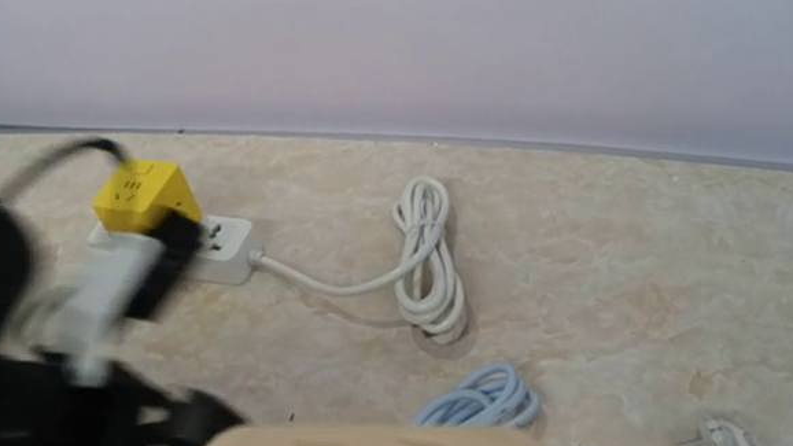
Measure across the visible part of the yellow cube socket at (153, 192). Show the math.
Real size ≈ 8.0 cm
Endpoints: (93, 205), (189, 186)
Size in the image = √((189 - 93)² + (205 - 186)²) = 98 px
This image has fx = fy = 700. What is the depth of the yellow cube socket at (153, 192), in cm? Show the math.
Distance from the camera = focal length × real size / size in the image = 700 × 8.0 / 98 = 57.1 cm
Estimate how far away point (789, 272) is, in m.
0.489
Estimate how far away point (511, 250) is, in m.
0.556
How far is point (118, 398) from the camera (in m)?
0.289
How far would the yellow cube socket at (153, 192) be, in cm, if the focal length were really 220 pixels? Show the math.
Distance from the camera = focal length × real size / size in the image = 220 × 8.0 / 98 = 18.0 cm
